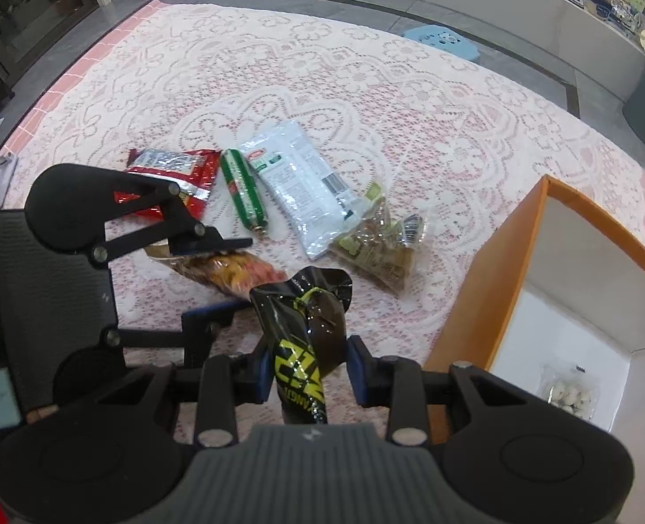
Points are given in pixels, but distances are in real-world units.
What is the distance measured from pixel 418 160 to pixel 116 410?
294 millimetres

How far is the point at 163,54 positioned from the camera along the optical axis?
1.287 feet

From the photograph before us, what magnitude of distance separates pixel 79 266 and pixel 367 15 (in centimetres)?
141.5

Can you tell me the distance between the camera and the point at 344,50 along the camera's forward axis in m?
0.36

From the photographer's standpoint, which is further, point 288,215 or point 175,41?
point 175,41

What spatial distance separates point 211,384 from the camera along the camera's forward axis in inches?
3.02

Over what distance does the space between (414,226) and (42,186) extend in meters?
0.22

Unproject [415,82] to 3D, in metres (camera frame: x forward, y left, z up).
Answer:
(0.329, -0.108, 0.206)

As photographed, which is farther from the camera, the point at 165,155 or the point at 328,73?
the point at 328,73

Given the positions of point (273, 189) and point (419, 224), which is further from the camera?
point (273, 189)

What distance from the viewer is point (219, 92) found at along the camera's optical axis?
13.45 inches

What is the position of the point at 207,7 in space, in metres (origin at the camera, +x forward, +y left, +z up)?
(0.447, 0.208, 0.470)

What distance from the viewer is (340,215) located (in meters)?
0.25

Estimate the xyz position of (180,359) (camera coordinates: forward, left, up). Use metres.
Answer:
(0.234, 0.110, -0.076)

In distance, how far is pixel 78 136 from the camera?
1.120ft

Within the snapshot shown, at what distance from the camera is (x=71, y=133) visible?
34.6cm

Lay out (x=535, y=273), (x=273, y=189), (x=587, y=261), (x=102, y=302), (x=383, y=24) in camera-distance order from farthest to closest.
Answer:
(x=383, y=24) > (x=273, y=189) > (x=535, y=273) > (x=587, y=261) > (x=102, y=302)

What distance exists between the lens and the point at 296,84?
1.102ft

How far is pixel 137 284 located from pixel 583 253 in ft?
1.14

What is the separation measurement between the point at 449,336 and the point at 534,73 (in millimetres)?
1290

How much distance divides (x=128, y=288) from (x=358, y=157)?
0.785ft

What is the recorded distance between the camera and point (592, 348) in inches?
8.33

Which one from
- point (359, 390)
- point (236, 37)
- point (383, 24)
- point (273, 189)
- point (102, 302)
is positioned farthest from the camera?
point (383, 24)
